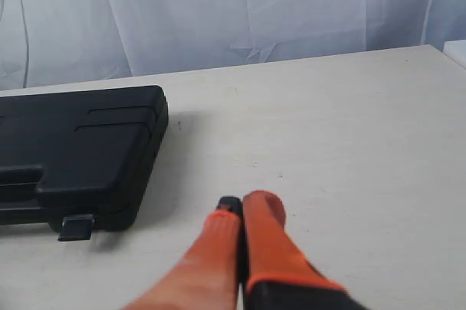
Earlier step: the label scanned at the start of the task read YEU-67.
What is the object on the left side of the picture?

A black plastic case

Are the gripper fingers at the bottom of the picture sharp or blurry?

Blurry

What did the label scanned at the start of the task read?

YEU-67

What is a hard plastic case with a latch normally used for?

Storing and carrying things

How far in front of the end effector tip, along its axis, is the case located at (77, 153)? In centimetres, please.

About 25.2 centimetres

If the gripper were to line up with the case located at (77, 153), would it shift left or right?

Left

